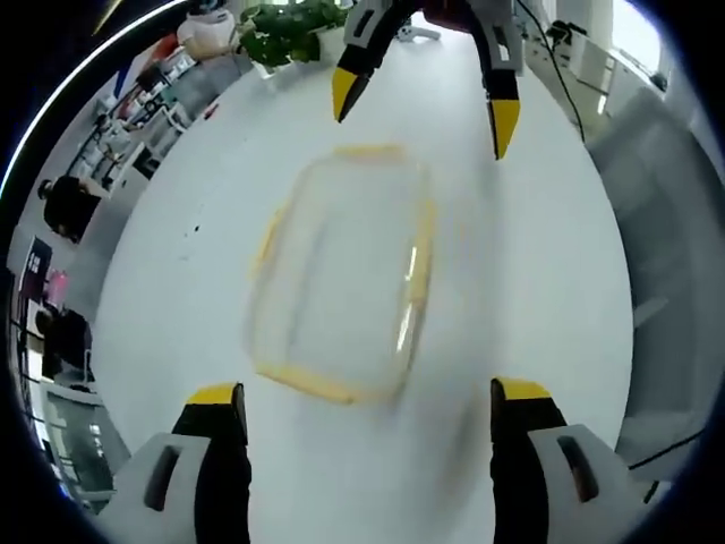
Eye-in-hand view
distance camera pixel [323, 83]
roughly 42.0 cm
distance camera pixel [499, 264]
roughly 19.2 cm
distance camera pixel [512, 397]
roughly 8.0 cm
distance camera pixel [540, 319]
roughly 16.5 cm
distance camera pixel [265, 448]
roughly 17.5 cm
distance camera pixel [235, 326]
roughly 23.2 cm
Along the viewing direction, how far away is pixel [431, 393]?
roughly 16.7 cm
In three-dimensional space, how far apart are pixel [540, 319] and pixel [265, 448]?
roughly 28.3 cm
